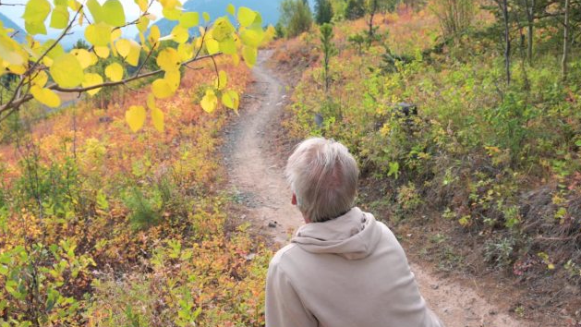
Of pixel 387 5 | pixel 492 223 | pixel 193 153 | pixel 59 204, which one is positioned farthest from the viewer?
pixel 387 5

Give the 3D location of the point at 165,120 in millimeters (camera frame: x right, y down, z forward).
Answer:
(-3431, -1183, 11285)

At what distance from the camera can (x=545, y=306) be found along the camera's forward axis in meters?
3.66

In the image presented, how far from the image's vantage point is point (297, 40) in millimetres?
22318

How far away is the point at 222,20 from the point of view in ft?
3.36

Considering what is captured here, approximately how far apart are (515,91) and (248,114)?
26.2 ft

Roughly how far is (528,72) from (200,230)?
575cm

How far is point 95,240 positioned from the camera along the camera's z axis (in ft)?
17.5

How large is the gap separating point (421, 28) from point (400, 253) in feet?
47.7

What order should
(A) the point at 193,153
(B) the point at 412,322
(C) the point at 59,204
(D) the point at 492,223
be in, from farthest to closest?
(A) the point at 193,153
(C) the point at 59,204
(D) the point at 492,223
(B) the point at 412,322

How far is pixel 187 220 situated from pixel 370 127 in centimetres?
342

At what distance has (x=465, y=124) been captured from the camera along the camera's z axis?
5776 millimetres

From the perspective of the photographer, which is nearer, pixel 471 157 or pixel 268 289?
pixel 268 289

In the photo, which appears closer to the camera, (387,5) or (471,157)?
(471,157)

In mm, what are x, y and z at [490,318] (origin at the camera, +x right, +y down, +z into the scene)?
(1845, 1431, 3762)

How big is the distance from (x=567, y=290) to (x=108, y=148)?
9024mm

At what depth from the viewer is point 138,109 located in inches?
40.5

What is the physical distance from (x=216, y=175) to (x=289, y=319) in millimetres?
6103

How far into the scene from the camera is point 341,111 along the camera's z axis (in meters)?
8.21

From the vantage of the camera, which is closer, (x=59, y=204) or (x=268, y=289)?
(x=268, y=289)

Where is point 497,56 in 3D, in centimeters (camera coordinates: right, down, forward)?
(414, -214, 810)

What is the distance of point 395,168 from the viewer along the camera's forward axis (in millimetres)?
5893

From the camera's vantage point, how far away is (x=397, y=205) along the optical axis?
5.67 m
